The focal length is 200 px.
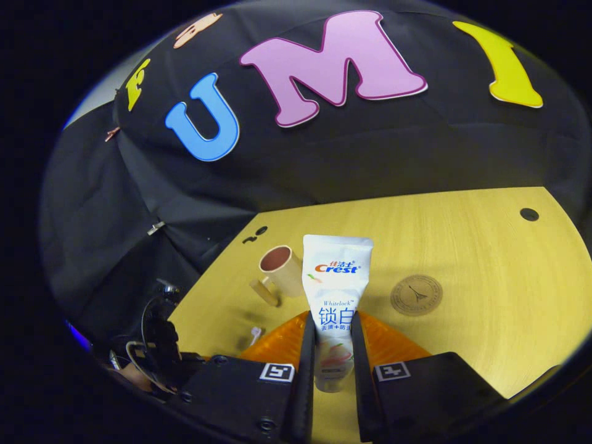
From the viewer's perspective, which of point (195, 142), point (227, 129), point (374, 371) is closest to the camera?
point (374, 371)

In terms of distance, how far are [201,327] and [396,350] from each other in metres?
0.543

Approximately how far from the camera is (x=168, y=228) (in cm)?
90.4

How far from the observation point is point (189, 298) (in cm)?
57.8

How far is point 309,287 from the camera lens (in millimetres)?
124

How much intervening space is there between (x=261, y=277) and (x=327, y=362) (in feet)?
1.382

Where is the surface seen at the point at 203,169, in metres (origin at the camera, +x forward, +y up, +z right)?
(0.695, 0.231, -0.369)

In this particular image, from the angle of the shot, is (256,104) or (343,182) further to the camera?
(343,182)

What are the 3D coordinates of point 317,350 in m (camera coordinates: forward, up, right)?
(0.113, -0.103, 0.010)

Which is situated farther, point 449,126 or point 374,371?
point 449,126

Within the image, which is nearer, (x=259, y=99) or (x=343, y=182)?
(x=259, y=99)

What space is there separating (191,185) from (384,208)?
79.1 cm

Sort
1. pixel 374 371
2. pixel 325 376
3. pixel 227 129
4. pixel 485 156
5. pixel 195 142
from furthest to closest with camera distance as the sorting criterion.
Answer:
pixel 195 142 → pixel 227 129 → pixel 485 156 → pixel 325 376 → pixel 374 371

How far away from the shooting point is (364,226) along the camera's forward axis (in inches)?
19.75

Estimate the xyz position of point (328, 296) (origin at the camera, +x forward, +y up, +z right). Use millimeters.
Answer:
(121, -56, 20)

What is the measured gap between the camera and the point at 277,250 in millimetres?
412

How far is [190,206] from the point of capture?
89.5 cm

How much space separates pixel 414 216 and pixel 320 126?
351mm

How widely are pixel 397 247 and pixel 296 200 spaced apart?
406 mm

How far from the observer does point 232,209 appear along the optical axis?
2.865 feet

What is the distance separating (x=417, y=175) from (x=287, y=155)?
0.370 metres

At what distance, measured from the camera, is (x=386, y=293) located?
0.313 meters

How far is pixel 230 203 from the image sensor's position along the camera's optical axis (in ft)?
2.691
